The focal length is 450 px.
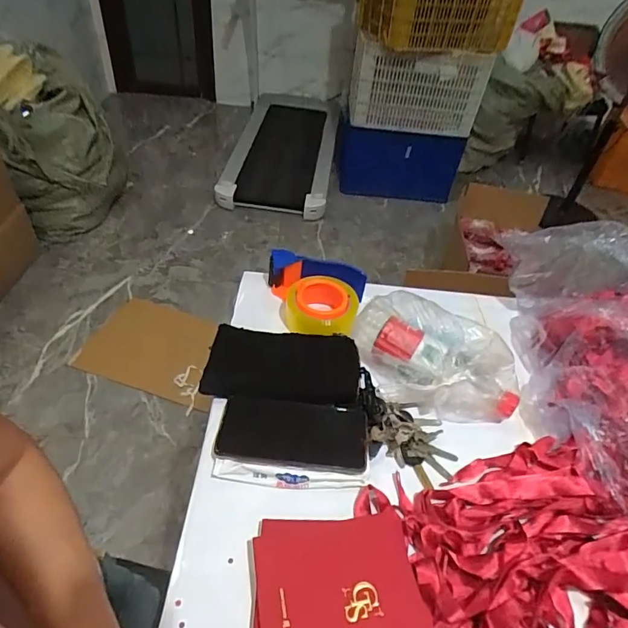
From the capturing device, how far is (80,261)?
200.7 centimetres

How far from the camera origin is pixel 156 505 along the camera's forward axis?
126.7cm

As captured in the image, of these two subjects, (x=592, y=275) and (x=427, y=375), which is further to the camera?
(x=592, y=275)

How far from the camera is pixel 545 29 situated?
6.898 ft

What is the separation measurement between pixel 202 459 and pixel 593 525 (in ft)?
1.381

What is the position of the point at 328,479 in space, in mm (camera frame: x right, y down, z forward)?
(15, 179, 489)

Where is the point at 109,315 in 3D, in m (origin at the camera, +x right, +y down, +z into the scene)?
(-0.769, 0.006, 1.697)

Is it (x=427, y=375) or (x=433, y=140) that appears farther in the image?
(x=433, y=140)

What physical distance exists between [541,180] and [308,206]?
4.467 feet

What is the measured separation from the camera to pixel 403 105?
6.364ft

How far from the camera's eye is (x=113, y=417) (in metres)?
1.447

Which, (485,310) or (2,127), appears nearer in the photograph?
(485,310)

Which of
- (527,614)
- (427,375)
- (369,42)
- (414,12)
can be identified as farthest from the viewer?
(369,42)

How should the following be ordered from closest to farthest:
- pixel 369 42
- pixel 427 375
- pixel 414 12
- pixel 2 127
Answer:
pixel 427 375 → pixel 414 12 → pixel 369 42 → pixel 2 127

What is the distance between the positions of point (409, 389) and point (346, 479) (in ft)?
0.446

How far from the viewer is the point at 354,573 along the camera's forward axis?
404mm

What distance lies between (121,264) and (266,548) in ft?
5.924

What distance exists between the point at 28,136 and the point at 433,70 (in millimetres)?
1691

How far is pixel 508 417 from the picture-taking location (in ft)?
1.846

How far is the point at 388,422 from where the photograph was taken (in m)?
0.539

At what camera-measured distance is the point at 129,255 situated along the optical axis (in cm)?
200.2

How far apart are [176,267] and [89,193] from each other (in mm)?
537

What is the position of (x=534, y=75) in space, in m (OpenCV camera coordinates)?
(1.079, -1.165, 2.206)
